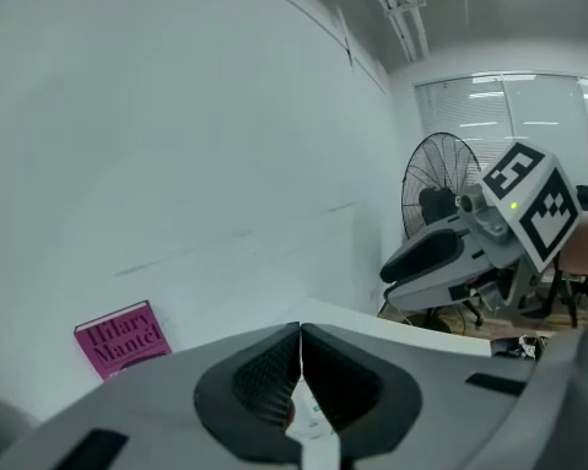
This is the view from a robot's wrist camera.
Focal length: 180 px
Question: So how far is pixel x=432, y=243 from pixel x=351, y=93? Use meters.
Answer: 1.218 m

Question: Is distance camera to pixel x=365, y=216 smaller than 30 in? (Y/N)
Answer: N

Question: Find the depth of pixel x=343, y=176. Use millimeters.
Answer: 873 mm

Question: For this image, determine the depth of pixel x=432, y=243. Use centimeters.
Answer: 18.1 cm

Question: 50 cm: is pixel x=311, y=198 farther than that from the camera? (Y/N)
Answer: Y

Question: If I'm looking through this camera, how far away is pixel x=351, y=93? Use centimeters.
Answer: 96.7 cm

